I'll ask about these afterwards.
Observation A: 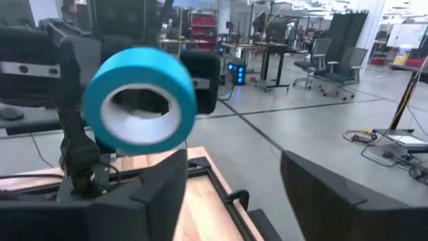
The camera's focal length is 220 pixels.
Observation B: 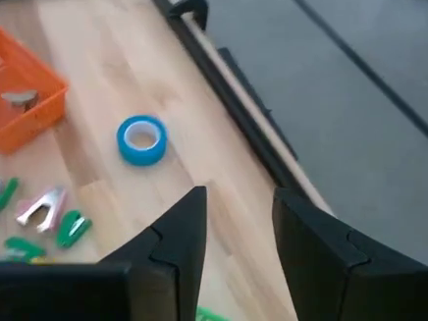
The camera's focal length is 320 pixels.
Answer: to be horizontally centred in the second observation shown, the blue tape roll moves right.
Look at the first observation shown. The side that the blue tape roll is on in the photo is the left.
